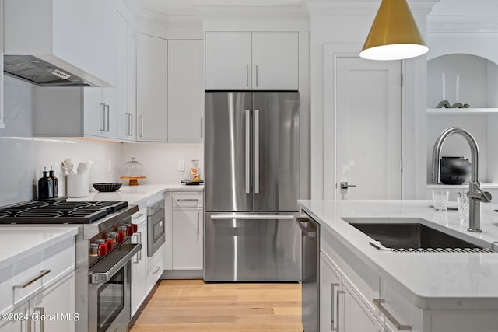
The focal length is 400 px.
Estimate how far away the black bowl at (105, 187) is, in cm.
343.0
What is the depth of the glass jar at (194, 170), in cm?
427.7
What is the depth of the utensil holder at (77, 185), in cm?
303.5
